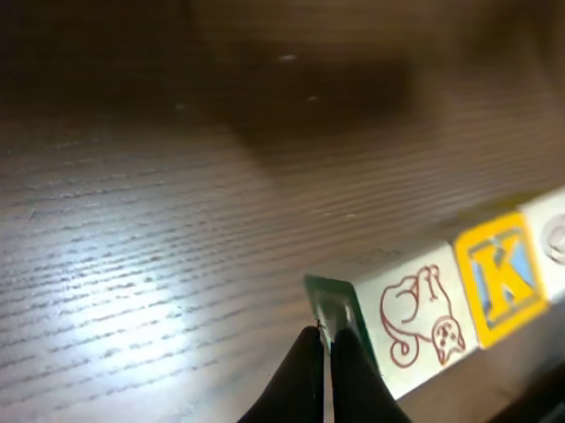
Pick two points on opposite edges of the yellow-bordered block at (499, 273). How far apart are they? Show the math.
Physical span ≈ 3.0 cm
Edges: (487, 222), (514, 329)
Span in the image = √((514 − 487)² + (329 − 222)²) = 110 px
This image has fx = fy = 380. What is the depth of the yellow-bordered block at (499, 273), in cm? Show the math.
Distance from the camera = focal length × physical span / span in the image = 380 × 3.0 / 110 = 10.4 cm
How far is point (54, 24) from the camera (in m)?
0.102
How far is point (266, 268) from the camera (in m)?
0.163
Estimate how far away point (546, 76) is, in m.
0.230
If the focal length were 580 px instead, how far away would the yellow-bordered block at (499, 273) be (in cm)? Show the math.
Distance from the camera = focal length × physical span / span in the image = 580 × 3.0 / 110 = 15.8 cm
